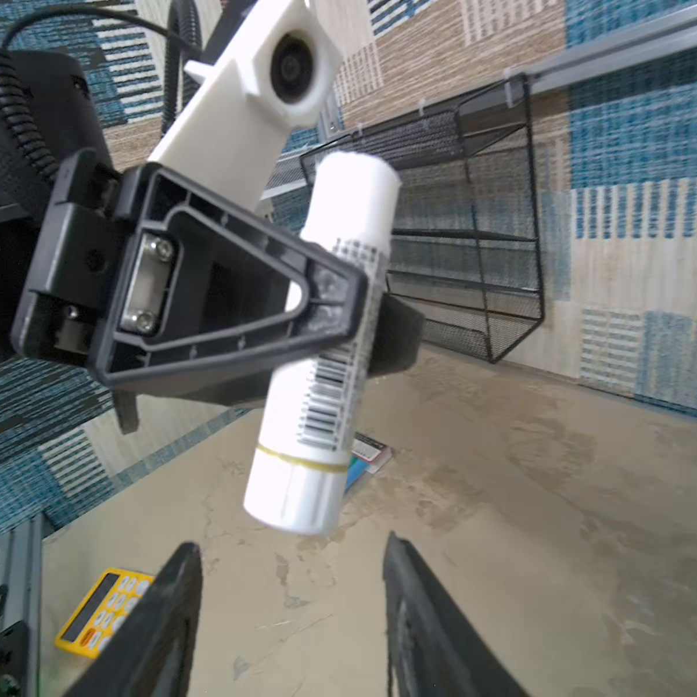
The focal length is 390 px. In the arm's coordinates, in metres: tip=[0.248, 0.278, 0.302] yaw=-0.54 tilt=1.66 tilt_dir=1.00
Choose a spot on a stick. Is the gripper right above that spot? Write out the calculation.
Stick: pixel (317, 392)
Where the gripper would land: (290, 568)
Error right in the image ≈ 0.016 m
Error up in the image ≈ 0.014 m
Image right, in the arm's axes = (cos(yaw), sin(yaw)) = (cos(-0.54), sin(-0.54)) = (0.858, -0.514)
Image up, in the arm's axes = (-sin(yaw), cos(yaw)) = (0.514, 0.858)
Move = error right × image right + error up × image up = 0.016 × (0.858, -0.514) + 0.014 × (0.514, 0.858) = (0.021, 0.004) m
Target = tip + move = (0.248, 0.278) + (0.021, 0.004) = (0.269, 0.282) m
Distance to move = √(0.021² + 0.004²) = 0.021 m
Lined up (within 0.02 m)? 0.021 ≥ 0.02, so no
